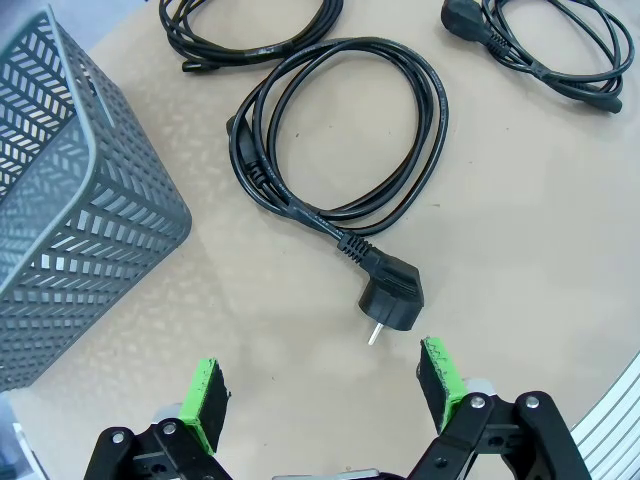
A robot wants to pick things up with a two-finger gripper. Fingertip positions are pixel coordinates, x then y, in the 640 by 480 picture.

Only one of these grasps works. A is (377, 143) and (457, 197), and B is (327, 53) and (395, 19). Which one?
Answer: A

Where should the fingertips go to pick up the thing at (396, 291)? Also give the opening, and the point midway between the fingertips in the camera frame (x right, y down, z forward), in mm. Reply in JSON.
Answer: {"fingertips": [[379, 162], [432, 209]], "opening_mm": 51, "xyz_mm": [62, -42, 248]}

